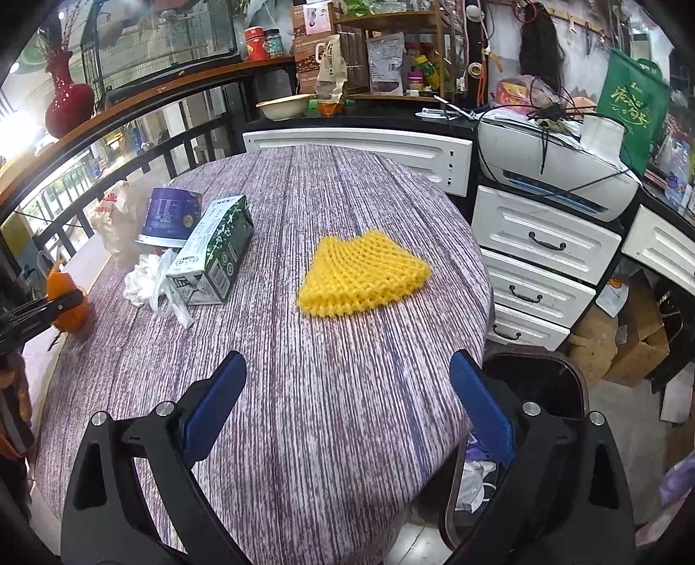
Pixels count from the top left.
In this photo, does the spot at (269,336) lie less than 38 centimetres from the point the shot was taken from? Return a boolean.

true

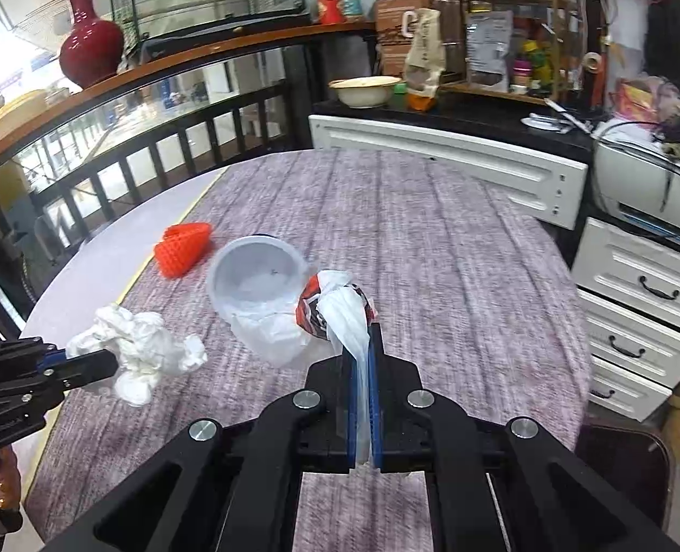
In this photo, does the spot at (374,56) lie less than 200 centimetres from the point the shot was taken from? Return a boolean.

true

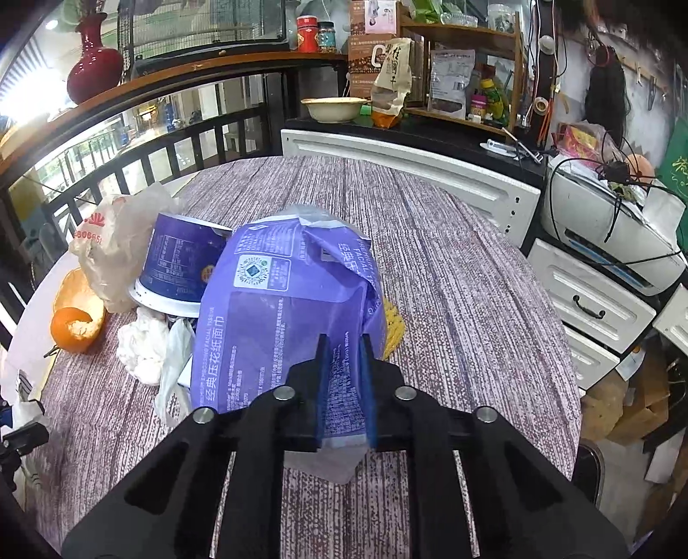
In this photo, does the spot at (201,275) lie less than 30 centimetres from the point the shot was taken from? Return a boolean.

true

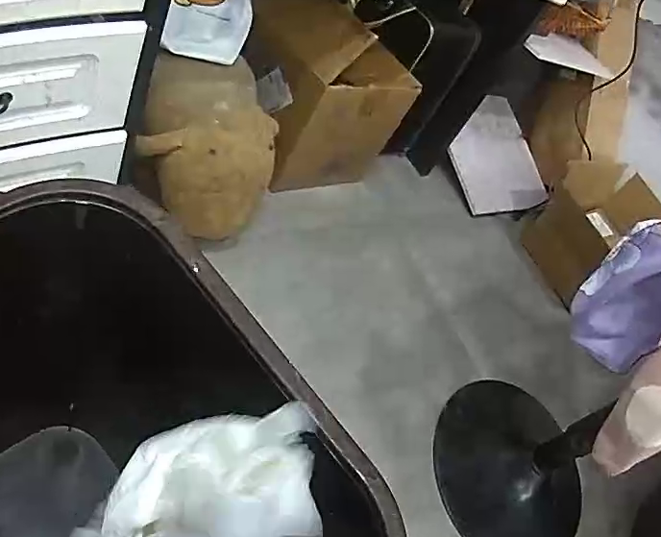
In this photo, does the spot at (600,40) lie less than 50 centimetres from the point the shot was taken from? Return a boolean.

false

